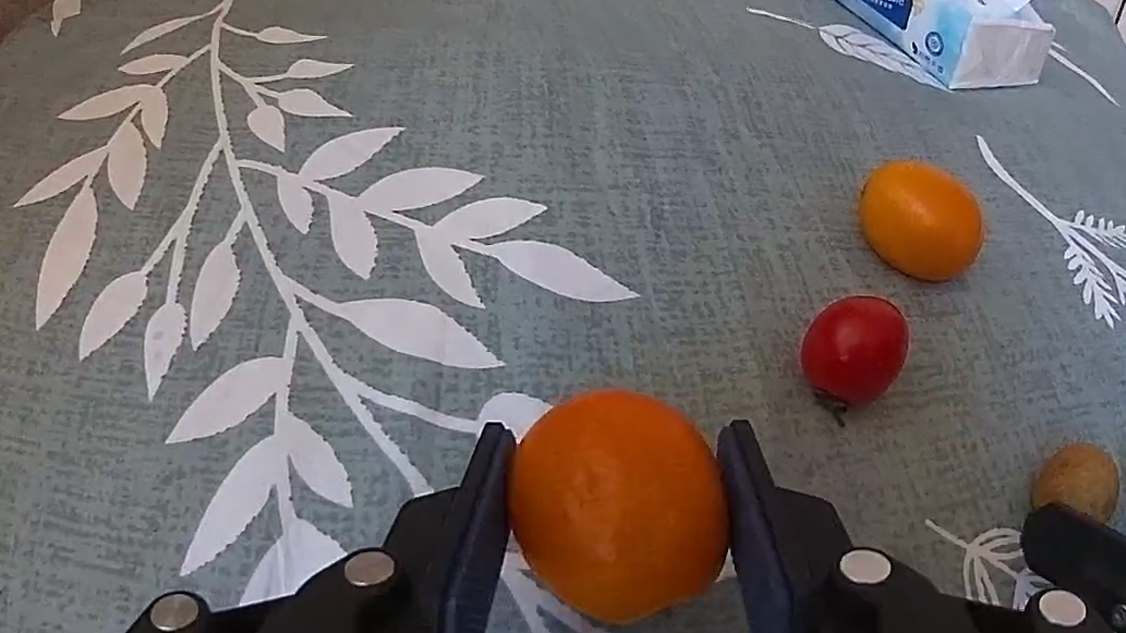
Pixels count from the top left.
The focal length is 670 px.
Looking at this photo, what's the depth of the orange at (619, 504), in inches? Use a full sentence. The depth of the orange at (619, 504) is 3.9 inches.
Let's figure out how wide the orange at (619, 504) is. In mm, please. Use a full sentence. To fit around the orange at (619, 504), the fingers should spread 36 millimeters.
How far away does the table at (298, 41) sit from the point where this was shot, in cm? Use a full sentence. The table at (298, 41) has a depth from the camera of 24.9 centimeters.
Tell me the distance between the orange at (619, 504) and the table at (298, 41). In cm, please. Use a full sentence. Going straight from the orange at (619, 504) to the table at (298, 41) covers 24.0 centimeters.
